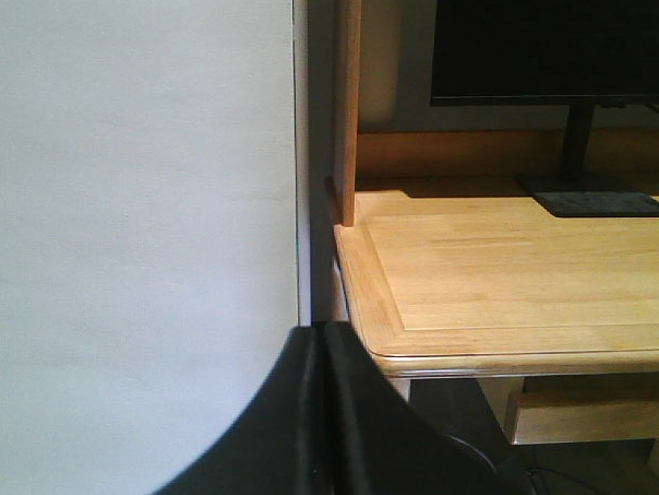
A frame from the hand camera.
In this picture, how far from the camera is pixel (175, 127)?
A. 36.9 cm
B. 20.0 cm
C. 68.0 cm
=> C
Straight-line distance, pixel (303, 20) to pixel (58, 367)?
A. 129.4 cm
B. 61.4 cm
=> B
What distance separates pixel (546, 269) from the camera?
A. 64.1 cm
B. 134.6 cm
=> A
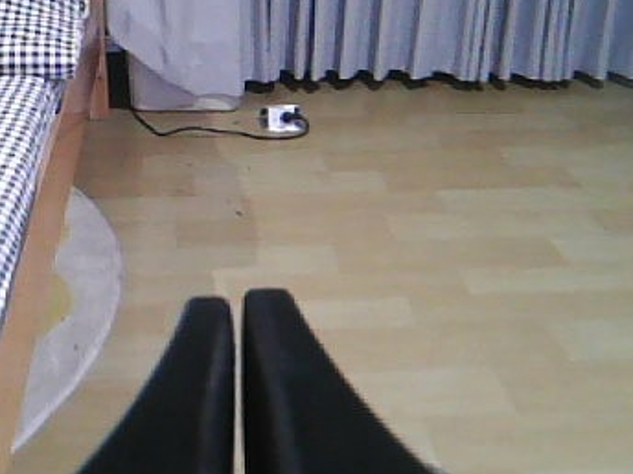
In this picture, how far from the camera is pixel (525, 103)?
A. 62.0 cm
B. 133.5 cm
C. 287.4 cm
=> C
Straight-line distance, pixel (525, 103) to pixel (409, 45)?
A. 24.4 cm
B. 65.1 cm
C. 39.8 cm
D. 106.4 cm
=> C
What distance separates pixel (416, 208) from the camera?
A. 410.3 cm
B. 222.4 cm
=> B
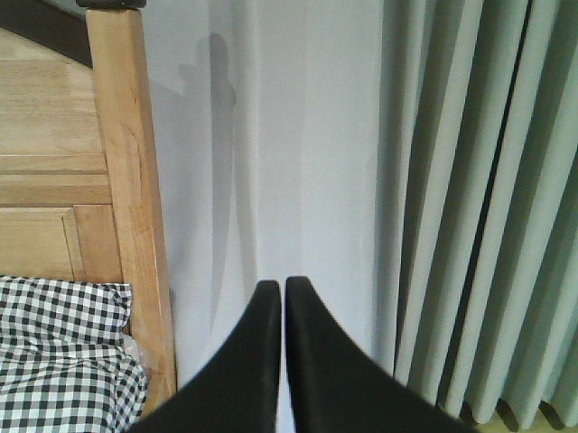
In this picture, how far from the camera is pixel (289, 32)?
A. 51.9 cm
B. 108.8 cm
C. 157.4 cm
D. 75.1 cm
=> D
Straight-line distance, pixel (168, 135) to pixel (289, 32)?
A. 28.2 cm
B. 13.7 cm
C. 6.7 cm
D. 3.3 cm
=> A
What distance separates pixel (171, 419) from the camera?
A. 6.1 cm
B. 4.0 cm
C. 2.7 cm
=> A
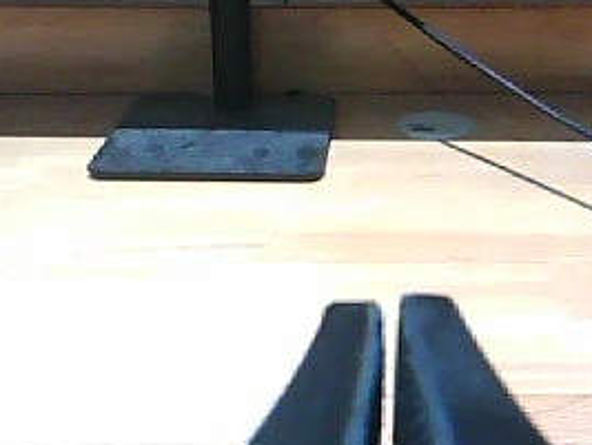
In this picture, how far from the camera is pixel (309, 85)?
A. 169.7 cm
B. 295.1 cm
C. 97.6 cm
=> C
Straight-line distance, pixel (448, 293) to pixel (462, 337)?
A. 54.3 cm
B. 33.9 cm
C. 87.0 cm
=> A
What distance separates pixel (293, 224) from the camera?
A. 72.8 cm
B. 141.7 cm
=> A
